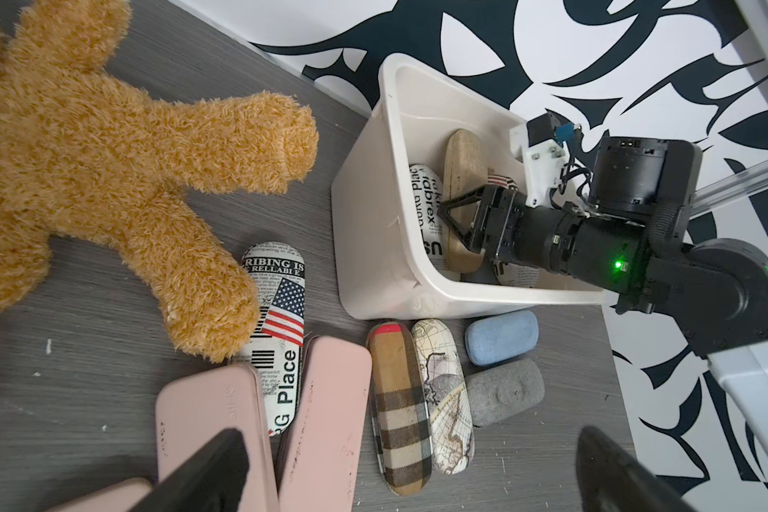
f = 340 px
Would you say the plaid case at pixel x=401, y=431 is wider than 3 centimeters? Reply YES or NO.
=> YES.
